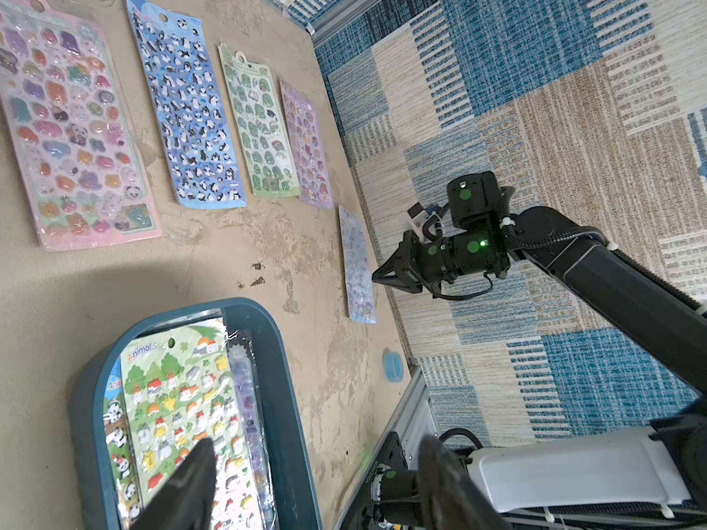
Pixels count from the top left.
In terms of depth, which comes first from the camera: the spot at pixel (66, 415) or the spot at pixel (432, 461)? Answer in a sentence.
=> The nearer one is the spot at pixel (432, 461).
For the log: distance between the spot at pixel (192, 95) and the spot at pixel (66, 415)? Report lengths in centimeters. Roughly is fine. Tell me briefly.
=> 31 cm
Guess how far the spot at pixel (192, 95) is from the lens. Report lengths in centimeters. Roughly is fine. Tell me briefly.
=> Depth: 36 cm.
Estimate the true distance between the spot at pixel (432, 461) and the spot at pixel (442, 126). Report lengths in centimeters. Roughly is fine. Tell me briefly.
=> Straight line: 68 cm.
